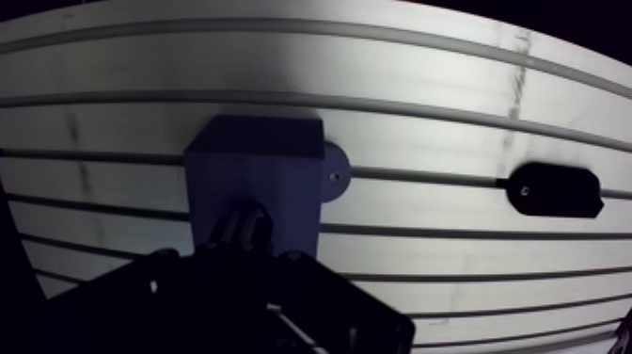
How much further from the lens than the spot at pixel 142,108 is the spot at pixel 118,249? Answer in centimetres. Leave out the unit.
6.1

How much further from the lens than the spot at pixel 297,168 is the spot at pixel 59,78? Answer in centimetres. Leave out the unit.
4.3

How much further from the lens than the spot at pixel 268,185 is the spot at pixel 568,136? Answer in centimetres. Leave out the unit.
5.8

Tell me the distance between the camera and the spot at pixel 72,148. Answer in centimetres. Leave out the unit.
25.4

